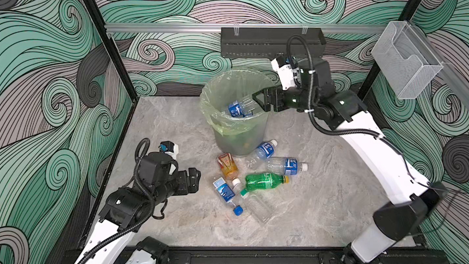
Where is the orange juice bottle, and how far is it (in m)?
(229, 168), 0.917 m
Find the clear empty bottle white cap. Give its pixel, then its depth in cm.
(260, 209), 86.5 cm
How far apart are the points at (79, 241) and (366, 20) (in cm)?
137.0
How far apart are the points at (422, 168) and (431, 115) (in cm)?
19.8
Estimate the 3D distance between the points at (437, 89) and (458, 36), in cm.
17.1
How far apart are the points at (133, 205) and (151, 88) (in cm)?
87.0
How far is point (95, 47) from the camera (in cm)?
95.3
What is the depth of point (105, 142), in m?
1.02
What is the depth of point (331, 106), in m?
0.50
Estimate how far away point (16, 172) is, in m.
0.61
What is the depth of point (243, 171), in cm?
96.8
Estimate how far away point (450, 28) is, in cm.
75.2
